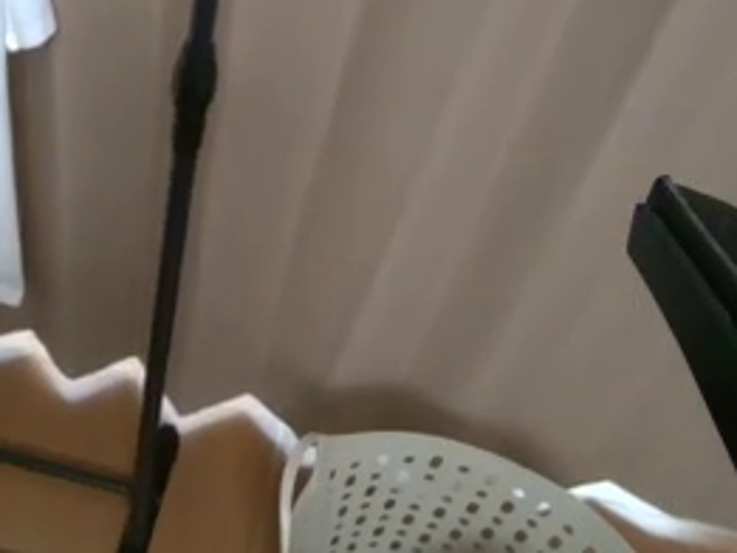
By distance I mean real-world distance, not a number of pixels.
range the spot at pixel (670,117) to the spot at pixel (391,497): 26 inches
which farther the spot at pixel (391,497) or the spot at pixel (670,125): the spot at pixel (391,497)
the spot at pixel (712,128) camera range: 36 inches
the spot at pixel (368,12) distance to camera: 33 inches
